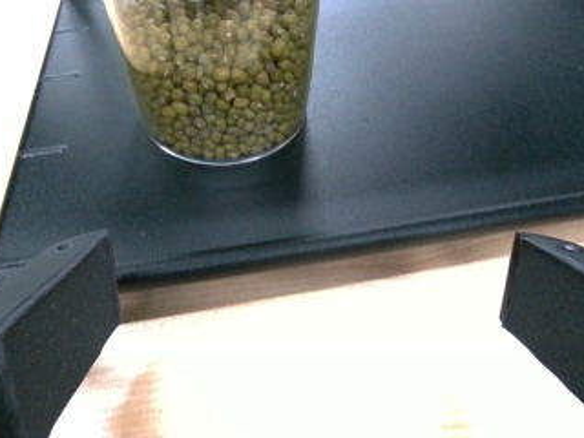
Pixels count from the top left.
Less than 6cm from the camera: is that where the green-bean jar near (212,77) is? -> no
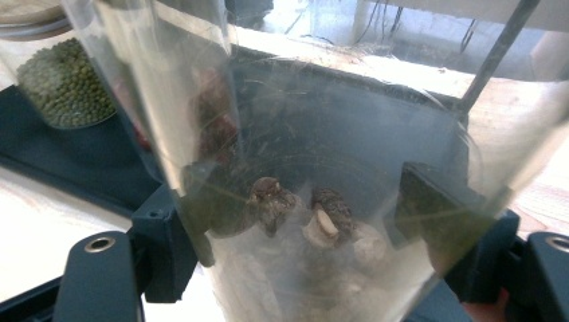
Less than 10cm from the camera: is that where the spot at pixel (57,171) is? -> no
